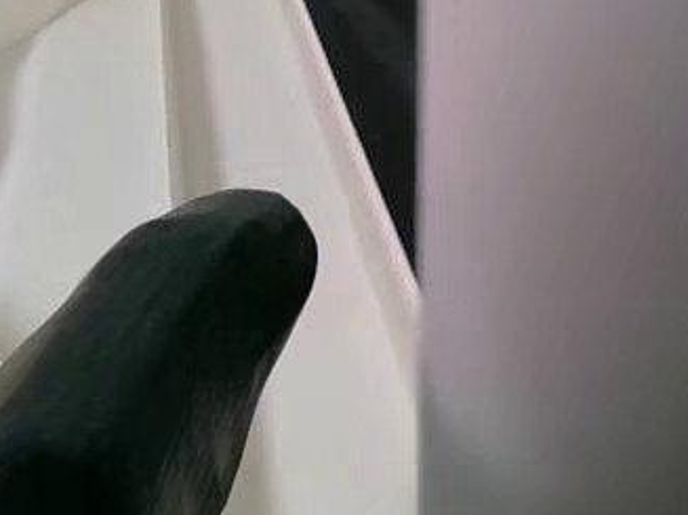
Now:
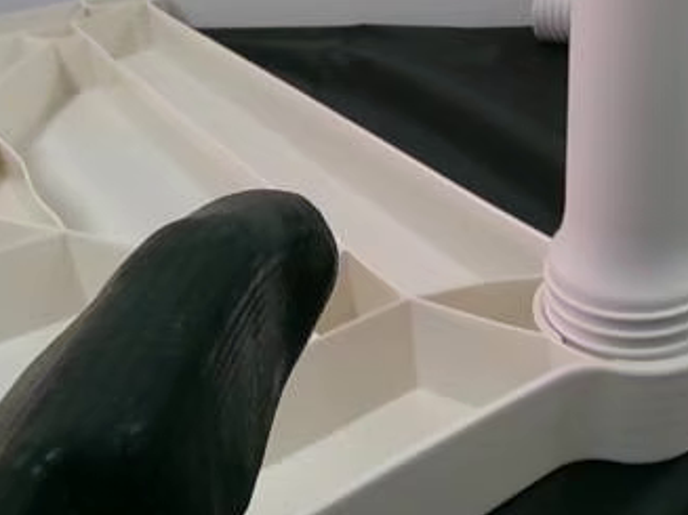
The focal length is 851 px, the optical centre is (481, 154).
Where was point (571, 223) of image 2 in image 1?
moved
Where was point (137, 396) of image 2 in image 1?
on the gripper
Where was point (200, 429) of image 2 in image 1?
on the gripper
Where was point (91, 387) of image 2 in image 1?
on the gripper
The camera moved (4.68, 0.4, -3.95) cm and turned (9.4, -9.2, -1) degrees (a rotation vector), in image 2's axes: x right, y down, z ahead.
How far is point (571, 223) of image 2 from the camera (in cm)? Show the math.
Same point in image 1: it moved, so can't triangulate
Estimated depth ~ 23.1 cm
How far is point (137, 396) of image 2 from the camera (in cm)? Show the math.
Same point in image 1: it moves with the camera, so can't triangulate
Estimated depth ~ 6.0 cm
